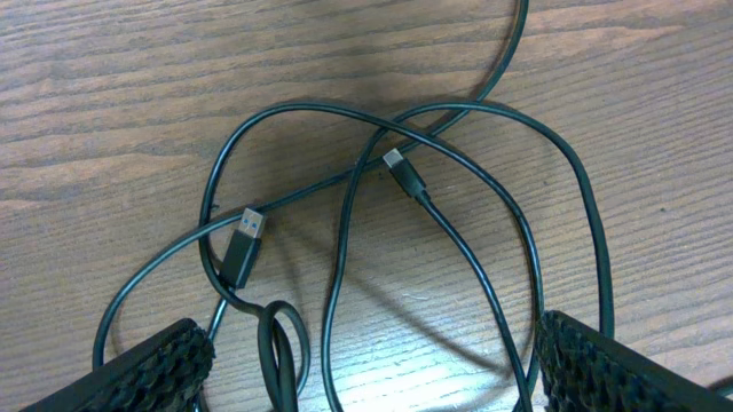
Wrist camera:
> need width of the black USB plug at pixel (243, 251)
15 millimetres.
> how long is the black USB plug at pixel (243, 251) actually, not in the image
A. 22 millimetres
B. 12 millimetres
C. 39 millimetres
C
